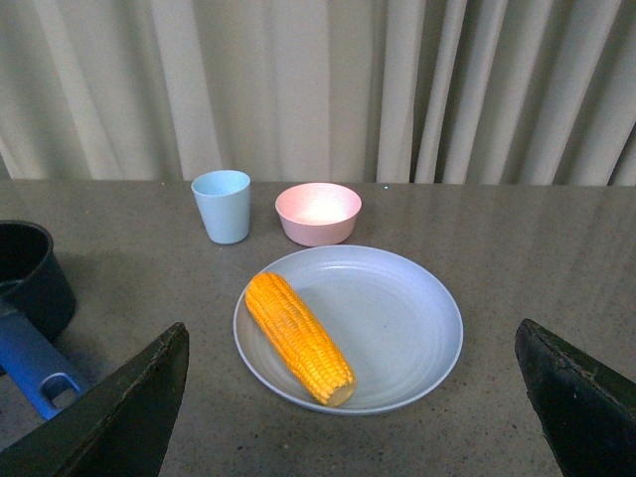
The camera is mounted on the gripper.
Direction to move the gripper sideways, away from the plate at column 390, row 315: left.
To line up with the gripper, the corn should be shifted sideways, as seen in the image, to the right.
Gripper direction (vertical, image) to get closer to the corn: down.
